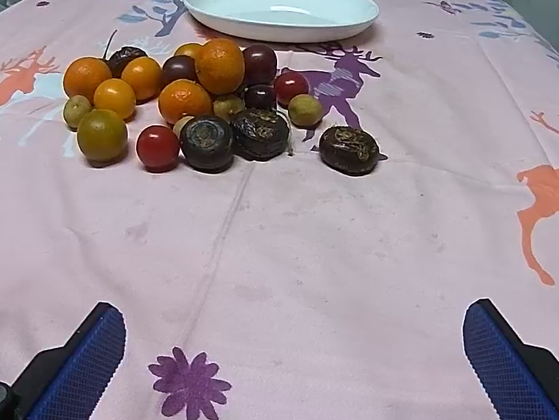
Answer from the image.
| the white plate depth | 56.3cm |
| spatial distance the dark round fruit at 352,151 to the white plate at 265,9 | 36.9cm |
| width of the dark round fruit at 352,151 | 4.2cm |
